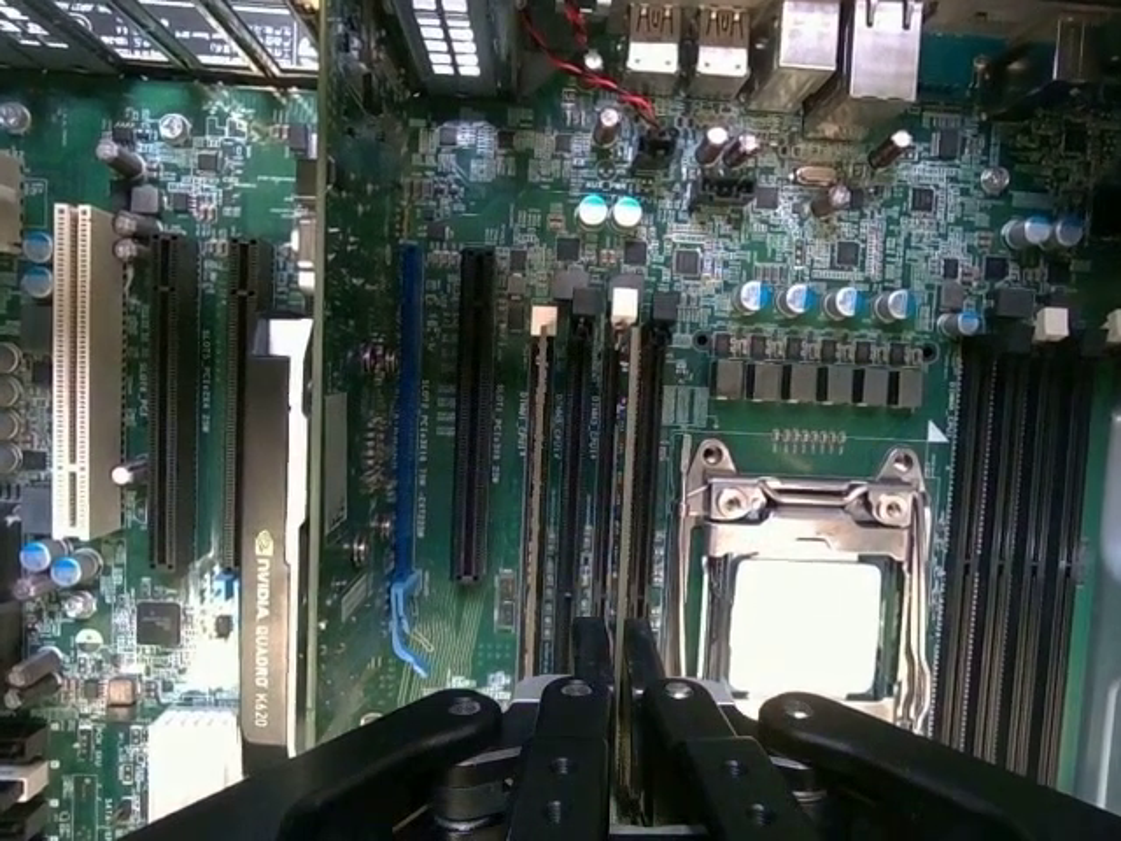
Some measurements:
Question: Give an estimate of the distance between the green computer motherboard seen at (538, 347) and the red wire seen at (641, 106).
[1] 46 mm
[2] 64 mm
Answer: [2] 64 mm

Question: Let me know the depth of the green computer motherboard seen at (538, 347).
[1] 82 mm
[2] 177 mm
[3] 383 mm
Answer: [2] 177 mm

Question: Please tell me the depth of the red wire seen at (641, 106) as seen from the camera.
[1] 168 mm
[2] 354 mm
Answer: [1] 168 mm

